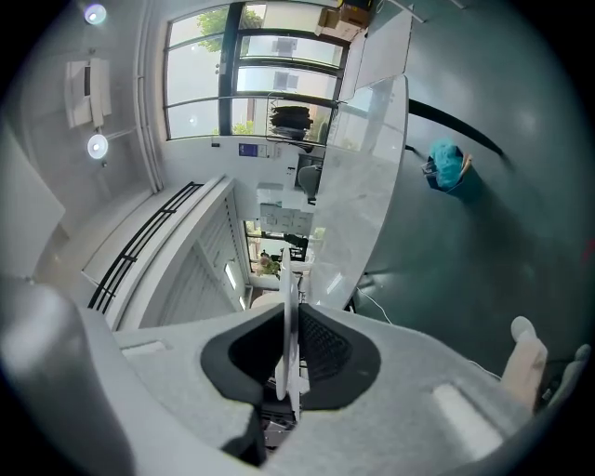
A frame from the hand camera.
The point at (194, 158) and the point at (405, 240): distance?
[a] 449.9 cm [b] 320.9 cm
a
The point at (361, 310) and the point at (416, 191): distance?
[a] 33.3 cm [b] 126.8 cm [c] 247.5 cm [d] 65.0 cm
b
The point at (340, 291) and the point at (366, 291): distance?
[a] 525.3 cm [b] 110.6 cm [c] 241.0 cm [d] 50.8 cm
b
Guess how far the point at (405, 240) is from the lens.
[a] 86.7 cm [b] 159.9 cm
a
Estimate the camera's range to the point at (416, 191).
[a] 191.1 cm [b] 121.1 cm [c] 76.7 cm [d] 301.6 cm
c
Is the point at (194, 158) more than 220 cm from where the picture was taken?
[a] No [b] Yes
b
